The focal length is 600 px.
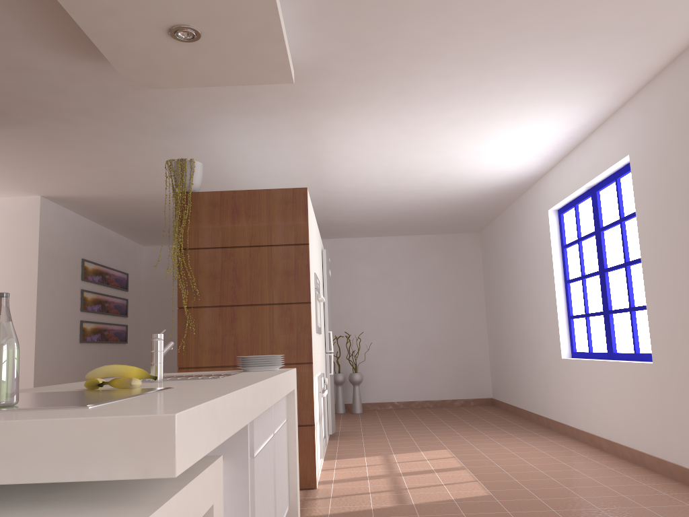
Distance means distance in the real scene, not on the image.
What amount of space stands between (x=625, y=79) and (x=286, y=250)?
244 cm

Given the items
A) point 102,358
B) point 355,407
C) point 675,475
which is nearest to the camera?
point 675,475

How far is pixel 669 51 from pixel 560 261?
2.65 meters

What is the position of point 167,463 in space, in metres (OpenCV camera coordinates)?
(-0.28, 0.33, 0.96)

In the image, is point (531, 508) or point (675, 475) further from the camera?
point (675, 475)

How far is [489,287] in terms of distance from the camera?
8.40 m

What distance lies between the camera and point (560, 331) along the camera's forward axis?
5.67m

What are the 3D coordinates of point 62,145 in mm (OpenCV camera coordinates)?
(-2139, -861, 4533)

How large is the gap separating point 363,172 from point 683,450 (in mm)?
3346

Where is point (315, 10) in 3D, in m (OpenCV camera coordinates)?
(-0.14, -1.19, 2.86)

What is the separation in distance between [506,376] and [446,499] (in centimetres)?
447

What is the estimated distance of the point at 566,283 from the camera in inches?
225

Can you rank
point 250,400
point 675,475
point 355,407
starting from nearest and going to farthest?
point 250,400, point 675,475, point 355,407

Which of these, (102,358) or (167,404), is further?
(102,358)

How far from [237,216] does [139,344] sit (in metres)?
5.17

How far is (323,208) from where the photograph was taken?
22.7 ft

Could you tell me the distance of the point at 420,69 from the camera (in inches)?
139

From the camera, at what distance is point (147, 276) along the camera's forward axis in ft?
28.9

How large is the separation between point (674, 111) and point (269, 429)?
3.01 metres

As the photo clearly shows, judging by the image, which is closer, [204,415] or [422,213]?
[204,415]

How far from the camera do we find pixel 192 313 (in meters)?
4.01

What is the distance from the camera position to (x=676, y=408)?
3.67 m

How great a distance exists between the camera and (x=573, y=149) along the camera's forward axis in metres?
5.12
